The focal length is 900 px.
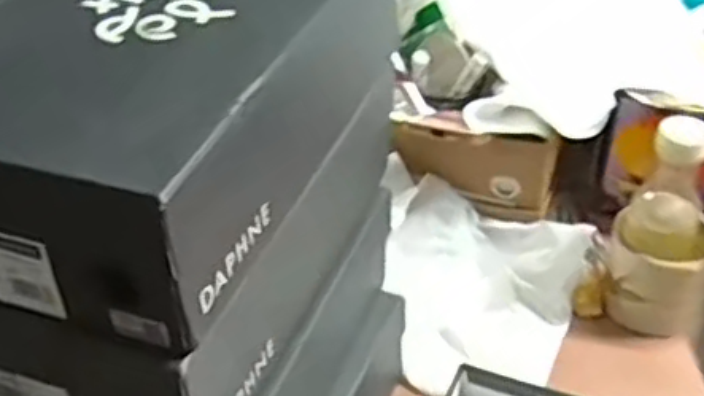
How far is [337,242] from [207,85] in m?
0.184

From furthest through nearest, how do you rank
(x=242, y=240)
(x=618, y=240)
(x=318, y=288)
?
(x=618, y=240) → (x=318, y=288) → (x=242, y=240)

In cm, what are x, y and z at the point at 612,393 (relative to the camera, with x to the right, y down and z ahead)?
(22.7, 17.1, 78.3)

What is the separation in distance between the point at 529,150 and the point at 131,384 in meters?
0.484

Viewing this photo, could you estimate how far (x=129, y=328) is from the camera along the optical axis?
413 mm

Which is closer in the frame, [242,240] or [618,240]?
[242,240]

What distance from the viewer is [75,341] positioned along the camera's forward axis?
0.434 metres

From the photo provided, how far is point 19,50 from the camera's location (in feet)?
1.465

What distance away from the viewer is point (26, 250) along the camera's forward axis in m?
0.405

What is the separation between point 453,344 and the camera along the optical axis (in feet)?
2.552

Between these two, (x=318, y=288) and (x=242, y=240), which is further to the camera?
(x=318, y=288)

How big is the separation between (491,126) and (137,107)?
43.6cm

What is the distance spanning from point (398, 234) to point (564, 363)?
18.7 centimetres

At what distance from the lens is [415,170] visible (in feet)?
2.902

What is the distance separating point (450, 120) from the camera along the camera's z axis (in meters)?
0.786

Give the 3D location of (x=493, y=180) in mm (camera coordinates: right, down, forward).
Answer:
(134, -16, 860)

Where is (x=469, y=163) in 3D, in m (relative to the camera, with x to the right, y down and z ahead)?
(0.112, -0.033, 0.860)

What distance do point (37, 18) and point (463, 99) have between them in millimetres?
509

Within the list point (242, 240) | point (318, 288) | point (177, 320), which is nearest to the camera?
point (177, 320)

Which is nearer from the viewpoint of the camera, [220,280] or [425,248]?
[220,280]

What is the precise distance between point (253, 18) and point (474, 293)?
16.19 inches

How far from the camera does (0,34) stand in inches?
18.13

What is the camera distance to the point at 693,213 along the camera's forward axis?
0.770m
